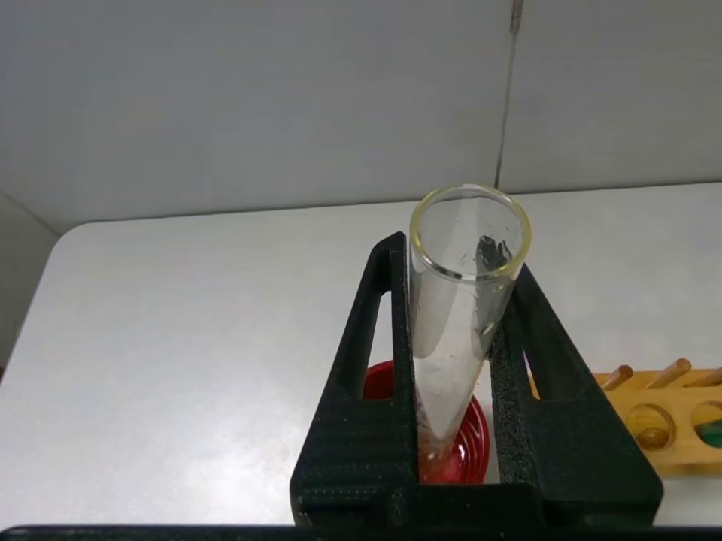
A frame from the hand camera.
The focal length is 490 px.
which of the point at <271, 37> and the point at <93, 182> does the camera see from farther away the point at <93, 182>
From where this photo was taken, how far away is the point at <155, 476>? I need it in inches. about 13.5 in
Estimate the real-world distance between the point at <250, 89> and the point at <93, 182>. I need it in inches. about 7.3 in
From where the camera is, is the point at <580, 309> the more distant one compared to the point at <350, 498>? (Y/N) Y
